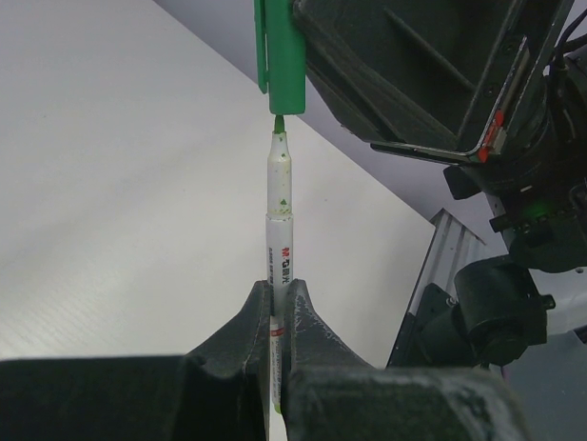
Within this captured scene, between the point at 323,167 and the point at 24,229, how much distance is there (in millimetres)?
393

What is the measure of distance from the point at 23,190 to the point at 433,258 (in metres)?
0.514

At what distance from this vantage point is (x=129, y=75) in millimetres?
505

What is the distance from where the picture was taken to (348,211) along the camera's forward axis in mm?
538

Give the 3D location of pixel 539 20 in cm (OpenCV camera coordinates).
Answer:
(9.8, -8.0, 14.5)

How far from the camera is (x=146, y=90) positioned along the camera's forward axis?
19.71 inches

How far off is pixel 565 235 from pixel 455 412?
25.3cm

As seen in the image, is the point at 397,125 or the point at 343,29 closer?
the point at 343,29

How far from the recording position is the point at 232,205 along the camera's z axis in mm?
444

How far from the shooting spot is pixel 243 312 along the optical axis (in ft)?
0.359

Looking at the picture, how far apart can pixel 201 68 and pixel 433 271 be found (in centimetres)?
47.9

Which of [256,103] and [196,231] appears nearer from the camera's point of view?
[196,231]

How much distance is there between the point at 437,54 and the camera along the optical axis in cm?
12.7

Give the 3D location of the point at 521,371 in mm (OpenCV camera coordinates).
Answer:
(309, 205, 484)

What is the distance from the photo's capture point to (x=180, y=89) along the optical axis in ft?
1.765

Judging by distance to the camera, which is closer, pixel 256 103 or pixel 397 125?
pixel 397 125

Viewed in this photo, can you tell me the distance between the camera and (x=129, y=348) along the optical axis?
29.6cm

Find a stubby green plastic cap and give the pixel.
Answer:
(279,52)
